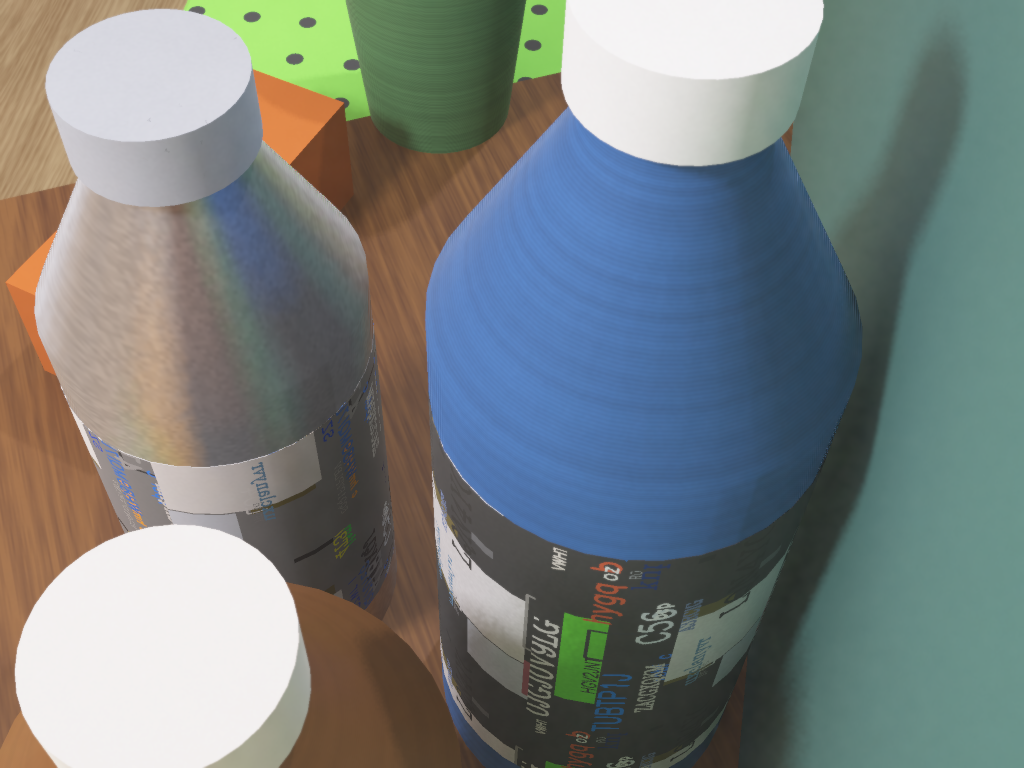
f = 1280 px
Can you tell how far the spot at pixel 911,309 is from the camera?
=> The camera is 18.2 cm from the spot at pixel 911,309.
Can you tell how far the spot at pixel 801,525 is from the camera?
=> The camera is 25.2 cm from the spot at pixel 801,525.
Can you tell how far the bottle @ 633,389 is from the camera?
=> The camera is 16.9 cm from the bottle @ 633,389.
